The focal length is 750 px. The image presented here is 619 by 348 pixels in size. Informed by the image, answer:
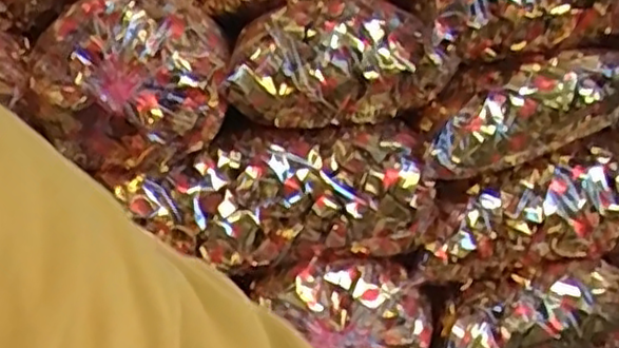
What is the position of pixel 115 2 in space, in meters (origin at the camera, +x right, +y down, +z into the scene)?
(-0.283, -0.250, 1.093)

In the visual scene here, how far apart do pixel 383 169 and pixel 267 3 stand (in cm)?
34.2

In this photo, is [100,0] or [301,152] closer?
[100,0]

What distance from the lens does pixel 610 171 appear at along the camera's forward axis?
1.295 m

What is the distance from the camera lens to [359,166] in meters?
1.209

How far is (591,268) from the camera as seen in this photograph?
1294 mm

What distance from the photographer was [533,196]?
1.283m

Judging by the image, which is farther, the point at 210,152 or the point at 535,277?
the point at 535,277

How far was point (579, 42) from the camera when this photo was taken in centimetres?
135.4

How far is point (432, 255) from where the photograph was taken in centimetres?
126.3

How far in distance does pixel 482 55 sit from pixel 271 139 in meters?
0.369

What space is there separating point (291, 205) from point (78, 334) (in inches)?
38.89

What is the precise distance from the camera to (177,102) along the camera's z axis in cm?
108.0

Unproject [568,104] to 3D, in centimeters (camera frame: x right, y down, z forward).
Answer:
(41.8, -11.1, 122.2)

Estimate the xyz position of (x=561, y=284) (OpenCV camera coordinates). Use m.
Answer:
(0.422, 0.184, 1.270)

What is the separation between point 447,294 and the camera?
1.304 meters

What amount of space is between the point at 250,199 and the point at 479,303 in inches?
16.95

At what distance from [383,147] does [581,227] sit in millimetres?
366

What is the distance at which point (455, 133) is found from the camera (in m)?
1.205

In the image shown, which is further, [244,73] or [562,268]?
[562,268]

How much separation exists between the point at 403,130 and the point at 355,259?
0.231 metres
